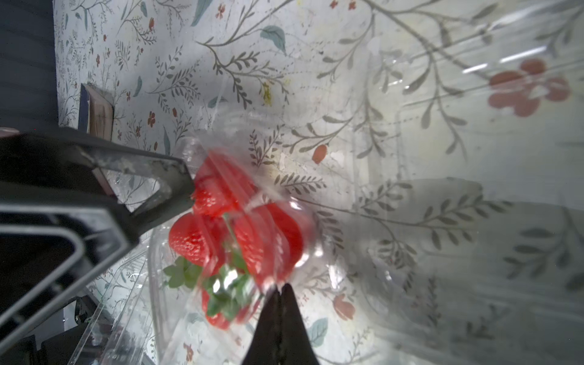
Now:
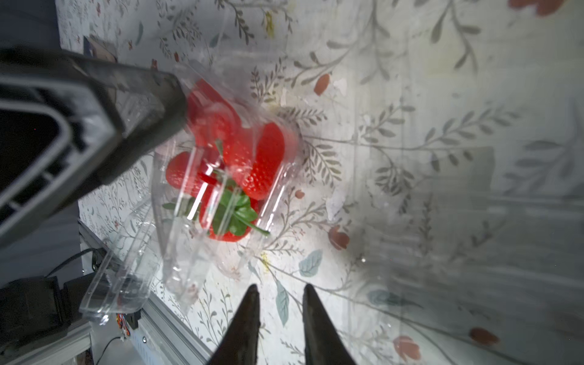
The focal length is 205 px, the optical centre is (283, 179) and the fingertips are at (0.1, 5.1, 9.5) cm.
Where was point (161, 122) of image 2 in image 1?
[167, 202]
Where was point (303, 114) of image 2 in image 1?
[302, 179]
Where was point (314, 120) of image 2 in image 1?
[313, 187]
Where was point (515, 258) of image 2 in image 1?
[527, 343]
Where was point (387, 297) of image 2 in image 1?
out of view
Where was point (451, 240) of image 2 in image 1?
[459, 319]
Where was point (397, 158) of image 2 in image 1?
[398, 232]
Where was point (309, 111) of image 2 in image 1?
[308, 178]
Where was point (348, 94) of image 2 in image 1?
[345, 166]
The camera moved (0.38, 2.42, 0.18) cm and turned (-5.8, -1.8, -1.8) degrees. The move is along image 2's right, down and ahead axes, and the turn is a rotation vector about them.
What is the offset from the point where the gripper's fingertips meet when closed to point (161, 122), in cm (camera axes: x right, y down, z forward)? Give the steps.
Same point in image 1: (167, 202)
Lens distortion: small, but non-square pixels can throw off triangulation
Estimated depth: about 8.8 cm
Right of the camera: about -5.2 cm
Down from the camera: about -2.2 cm
Offset = (right, down, depth) - fingertips = (-5.2, -2.2, 8.8) - (0.1, 5.1, 9.5) = (-5.3, -7.3, -0.7) cm
Is that point where the fingertips would close? no
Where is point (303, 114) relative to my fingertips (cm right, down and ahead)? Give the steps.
Same point in image 1: (302, 179)
Lens distortion: small, but non-square pixels can throw off triangulation
Estimated depth: about 12.1 cm
Right of the camera: about 1.2 cm
Down from the camera: about -3.6 cm
Offset = (right, down, depth) - fingertips = (1.2, -3.6, 12.1) - (0.1, 5.1, 9.5) = (1.1, -8.7, 2.6) cm
Is that point where the fingertips would close? no
